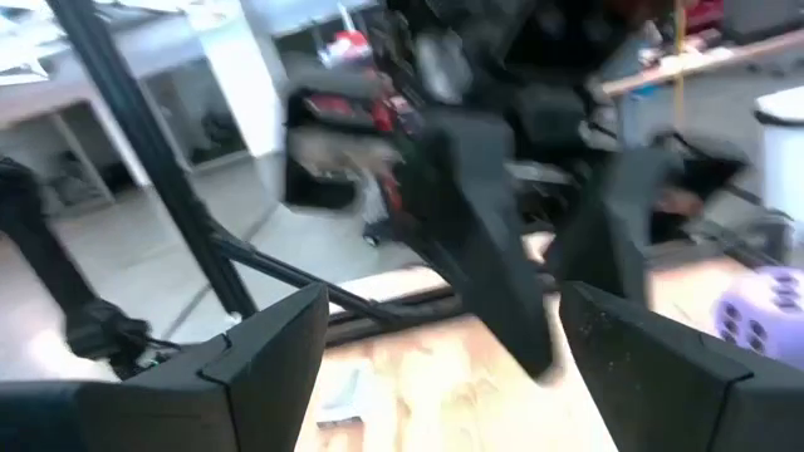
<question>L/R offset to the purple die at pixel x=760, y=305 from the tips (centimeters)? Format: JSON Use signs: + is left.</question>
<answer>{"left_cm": -33.1}</answer>
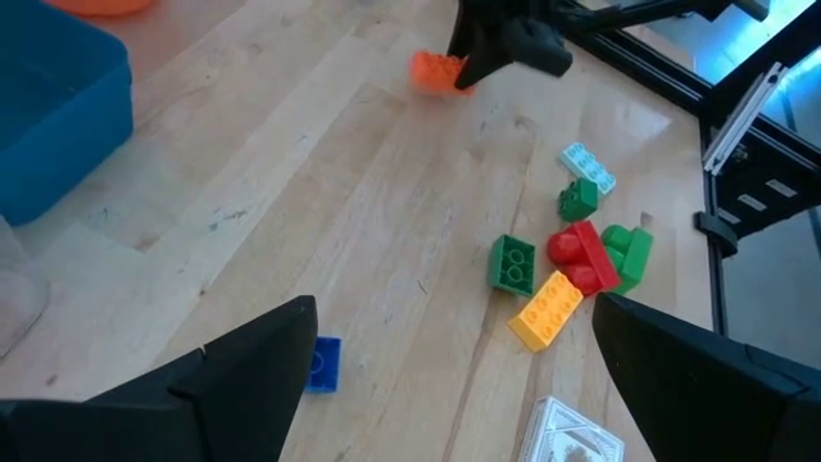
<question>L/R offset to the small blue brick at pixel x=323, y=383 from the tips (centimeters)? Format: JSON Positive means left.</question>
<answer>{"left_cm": 6.4}</answer>
